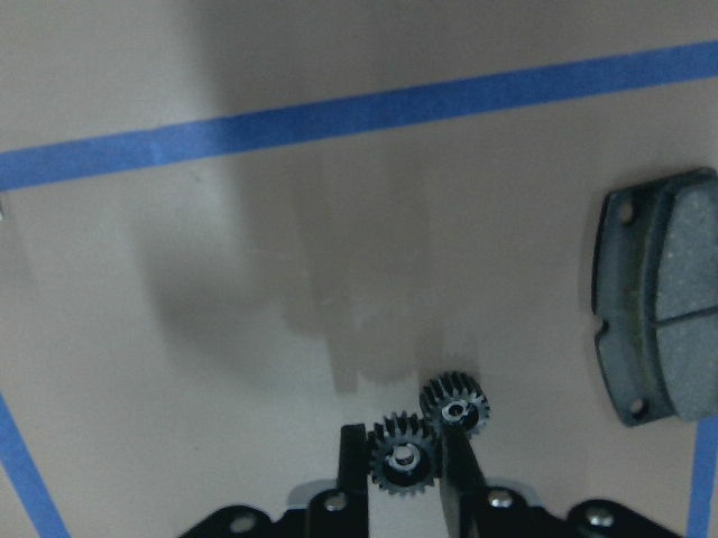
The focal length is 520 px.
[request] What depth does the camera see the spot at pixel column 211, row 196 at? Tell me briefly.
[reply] That's 6 inches.
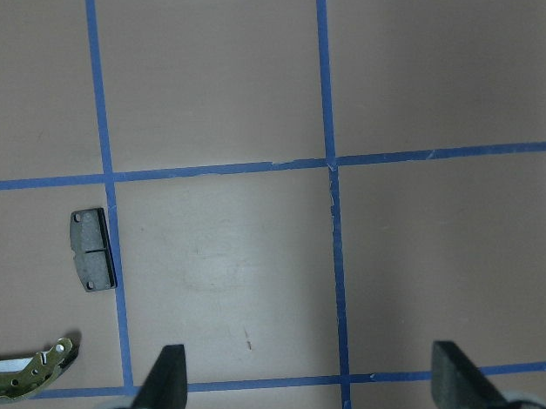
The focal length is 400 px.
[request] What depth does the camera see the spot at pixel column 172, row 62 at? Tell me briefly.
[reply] That's 17 inches.
